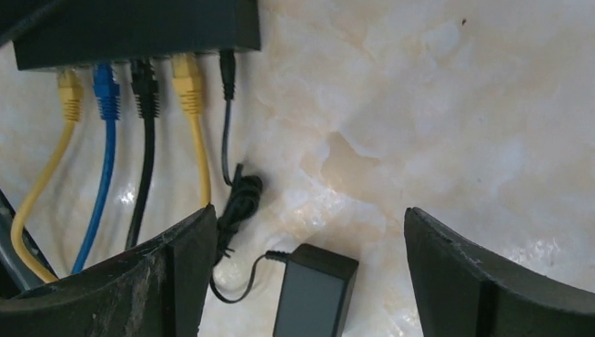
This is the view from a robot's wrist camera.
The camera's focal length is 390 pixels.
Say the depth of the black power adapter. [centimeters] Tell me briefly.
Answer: Depth: 20.1 cm.
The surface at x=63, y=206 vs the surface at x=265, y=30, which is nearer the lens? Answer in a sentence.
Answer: The surface at x=265, y=30 is closer to the camera.
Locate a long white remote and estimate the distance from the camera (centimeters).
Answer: This image doesn't seem to have a long white remote in it.
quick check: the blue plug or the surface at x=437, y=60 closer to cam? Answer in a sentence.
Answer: The surface at x=437, y=60 is nearer.
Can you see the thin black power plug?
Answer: yes
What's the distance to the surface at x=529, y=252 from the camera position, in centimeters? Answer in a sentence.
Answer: It's 18.2 cm away.
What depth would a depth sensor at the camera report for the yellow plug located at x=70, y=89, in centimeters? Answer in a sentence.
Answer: The camera is 25.2 cm from the yellow plug located at x=70, y=89.
